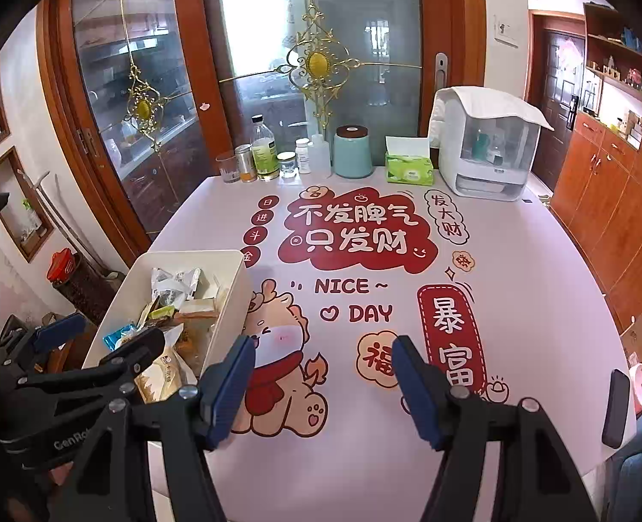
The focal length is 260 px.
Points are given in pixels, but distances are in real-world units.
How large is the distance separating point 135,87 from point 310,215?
83.0cm

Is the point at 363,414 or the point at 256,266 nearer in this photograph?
the point at 363,414

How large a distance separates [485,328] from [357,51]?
73.2cm

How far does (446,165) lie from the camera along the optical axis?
0.631 m

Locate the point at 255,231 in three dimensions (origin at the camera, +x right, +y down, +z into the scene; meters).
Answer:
(-0.147, -0.067, 0.579)

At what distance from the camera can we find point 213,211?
0.665 m

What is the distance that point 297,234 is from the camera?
558mm

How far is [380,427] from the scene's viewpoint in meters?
0.279

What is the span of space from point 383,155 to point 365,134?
15.7cm

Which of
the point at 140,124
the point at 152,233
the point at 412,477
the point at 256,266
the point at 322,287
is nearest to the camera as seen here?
the point at 412,477

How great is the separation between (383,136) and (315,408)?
0.746 meters

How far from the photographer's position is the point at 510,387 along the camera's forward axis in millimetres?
282

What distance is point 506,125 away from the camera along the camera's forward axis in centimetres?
46.1

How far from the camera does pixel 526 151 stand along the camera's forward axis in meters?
0.485

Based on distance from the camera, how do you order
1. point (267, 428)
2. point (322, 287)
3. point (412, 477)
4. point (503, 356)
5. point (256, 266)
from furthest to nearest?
point (256, 266) → point (322, 287) → point (503, 356) → point (267, 428) → point (412, 477)

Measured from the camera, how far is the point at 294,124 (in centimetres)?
72.4

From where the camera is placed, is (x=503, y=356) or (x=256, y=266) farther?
(x=256, y=266)

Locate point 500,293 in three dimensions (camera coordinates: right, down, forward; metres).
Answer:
(0.333, 0.058, 0.400)

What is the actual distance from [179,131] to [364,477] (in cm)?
105.2

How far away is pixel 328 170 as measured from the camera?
28.46 inches

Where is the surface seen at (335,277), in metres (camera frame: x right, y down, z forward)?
(0.027, 0.029, 0.465)

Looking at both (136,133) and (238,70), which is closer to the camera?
(238,70)

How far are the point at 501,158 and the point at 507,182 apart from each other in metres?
0.068
